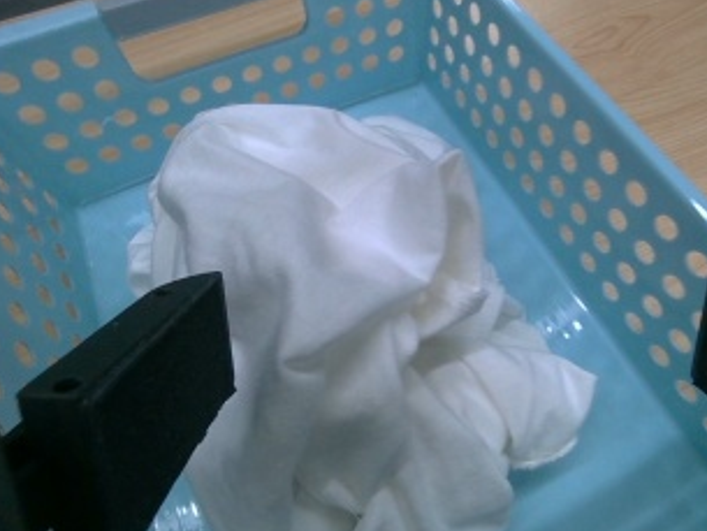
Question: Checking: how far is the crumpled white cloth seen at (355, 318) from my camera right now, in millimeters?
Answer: Around 111 millimeters.

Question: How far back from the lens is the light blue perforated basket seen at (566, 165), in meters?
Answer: Around 0.188 meters.

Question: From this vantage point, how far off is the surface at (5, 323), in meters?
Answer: Around 0.168 meters.

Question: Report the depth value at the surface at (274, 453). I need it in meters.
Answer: Around 0.119 meters.

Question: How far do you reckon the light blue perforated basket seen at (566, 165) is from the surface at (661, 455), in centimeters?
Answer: Around 11.7 centimeters.

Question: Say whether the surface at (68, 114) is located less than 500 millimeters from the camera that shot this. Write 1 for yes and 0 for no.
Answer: 1

